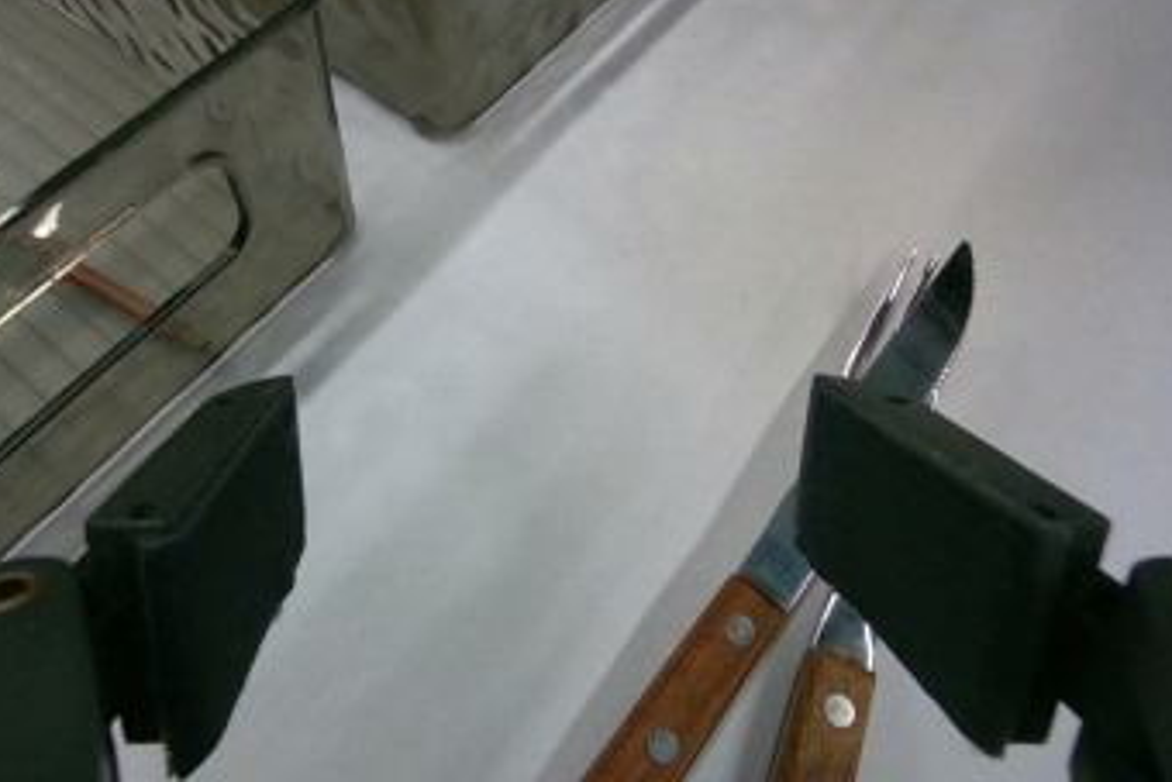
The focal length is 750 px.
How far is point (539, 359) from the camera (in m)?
0.194
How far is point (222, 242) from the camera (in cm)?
20.3
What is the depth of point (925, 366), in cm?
17.9
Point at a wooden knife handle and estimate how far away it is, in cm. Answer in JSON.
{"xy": [663, 732], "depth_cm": 14.5}
